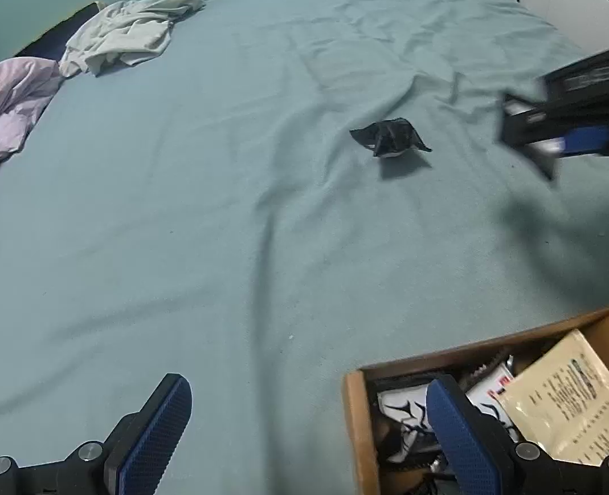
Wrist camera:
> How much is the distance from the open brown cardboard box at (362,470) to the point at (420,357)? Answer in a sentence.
Going straight from the open brown cardboard box at (362,470) to the point at (420,357) covers 5.4 cm.
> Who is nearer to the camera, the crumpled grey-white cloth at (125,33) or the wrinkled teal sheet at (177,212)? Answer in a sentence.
When the crumpled grey-white cloth at (125,33) and the wrinkled teal sheet at (177,212) are compared by distance to the camera, the closer is the wrinkled teal sheet.
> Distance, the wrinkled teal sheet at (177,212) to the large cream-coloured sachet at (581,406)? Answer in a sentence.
The wrinkled teal sheet at (177,212) and the large cream-coloured sachet at (581,406) sit about 33.2 cm from each other.
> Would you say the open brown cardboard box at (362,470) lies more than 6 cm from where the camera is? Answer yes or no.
Yes.
